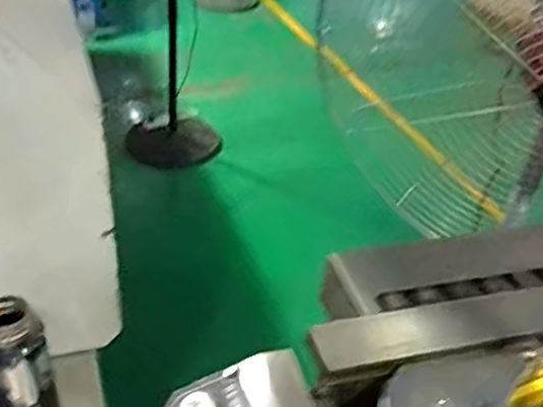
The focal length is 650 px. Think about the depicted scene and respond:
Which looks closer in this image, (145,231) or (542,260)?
(542,260)

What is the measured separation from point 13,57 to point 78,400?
1.791ft

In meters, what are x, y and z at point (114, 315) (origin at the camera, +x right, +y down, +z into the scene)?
(-0.243, 0.174, 0.996)

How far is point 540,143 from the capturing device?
3.696ft

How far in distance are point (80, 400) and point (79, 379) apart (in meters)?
0.03

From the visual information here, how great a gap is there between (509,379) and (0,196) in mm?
643

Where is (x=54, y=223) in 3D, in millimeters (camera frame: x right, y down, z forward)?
(-303, 28, 894)

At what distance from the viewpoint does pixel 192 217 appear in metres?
2.73

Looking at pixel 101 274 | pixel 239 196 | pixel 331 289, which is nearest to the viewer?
pixel 331 289

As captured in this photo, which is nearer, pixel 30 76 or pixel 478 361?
pixel 478 361

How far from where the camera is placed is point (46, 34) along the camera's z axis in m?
0.74

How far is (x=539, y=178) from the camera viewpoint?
3.739 ft

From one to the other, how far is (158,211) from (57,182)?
180.5cm

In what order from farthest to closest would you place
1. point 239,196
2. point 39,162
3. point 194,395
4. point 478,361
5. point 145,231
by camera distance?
point 239,196 → point 145,231 → point 39,162 → point 194,395 → point 478,361

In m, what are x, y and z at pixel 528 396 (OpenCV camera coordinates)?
(0.237, 0.179, 0.610)

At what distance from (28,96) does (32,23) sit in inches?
3.46

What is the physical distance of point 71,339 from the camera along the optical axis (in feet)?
3.24

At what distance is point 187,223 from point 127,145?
40.7 centimetres

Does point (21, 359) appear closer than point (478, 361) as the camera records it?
No

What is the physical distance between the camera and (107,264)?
95.9 centimetres

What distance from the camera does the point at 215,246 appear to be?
275.8 centimetres

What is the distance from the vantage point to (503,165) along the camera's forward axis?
1.18 m

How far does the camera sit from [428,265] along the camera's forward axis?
76.5 centimetres
